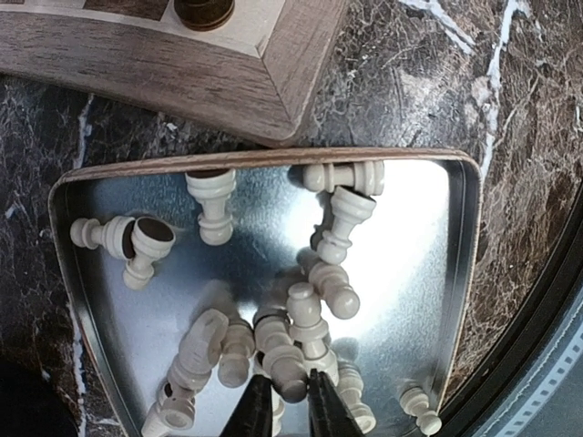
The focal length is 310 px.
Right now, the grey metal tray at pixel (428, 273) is 3.0 in from the gripper tips.
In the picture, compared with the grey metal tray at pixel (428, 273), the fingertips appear lower.
